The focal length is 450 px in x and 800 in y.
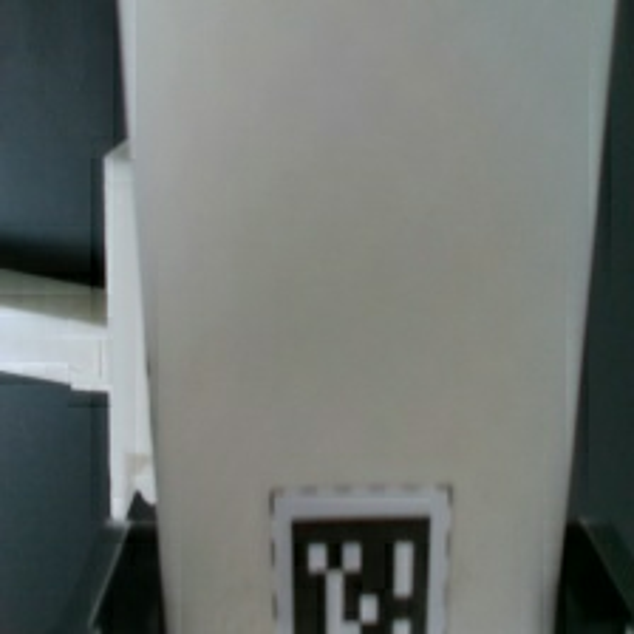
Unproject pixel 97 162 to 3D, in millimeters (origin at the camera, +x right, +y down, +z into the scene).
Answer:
(-119, -45, 238)

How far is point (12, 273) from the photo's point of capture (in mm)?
248

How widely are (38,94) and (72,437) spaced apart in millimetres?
111

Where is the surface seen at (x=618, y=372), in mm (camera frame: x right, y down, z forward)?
(175, 20, 264)

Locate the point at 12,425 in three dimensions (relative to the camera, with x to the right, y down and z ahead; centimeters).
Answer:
(-18.3, 3.8, 26.6)

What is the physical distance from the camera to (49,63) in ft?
0.750

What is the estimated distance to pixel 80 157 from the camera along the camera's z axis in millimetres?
238

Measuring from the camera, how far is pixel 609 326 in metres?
0.258

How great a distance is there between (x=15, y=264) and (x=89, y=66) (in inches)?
3.06

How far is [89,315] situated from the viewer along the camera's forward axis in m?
0.233

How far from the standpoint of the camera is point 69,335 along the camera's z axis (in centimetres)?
22.9

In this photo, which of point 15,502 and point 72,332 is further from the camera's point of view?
point 15,502

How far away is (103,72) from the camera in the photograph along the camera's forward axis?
9.04 inches

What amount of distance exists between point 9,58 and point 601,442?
35.3cm

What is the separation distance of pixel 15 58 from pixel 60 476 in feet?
0.449

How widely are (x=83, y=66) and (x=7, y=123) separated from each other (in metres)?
0.046

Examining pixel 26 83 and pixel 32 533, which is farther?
pixel 32 533

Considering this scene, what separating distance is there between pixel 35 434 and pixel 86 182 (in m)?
0.096

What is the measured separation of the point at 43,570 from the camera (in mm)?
285

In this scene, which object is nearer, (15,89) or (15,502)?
(15,89)

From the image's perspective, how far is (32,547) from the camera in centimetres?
28.2
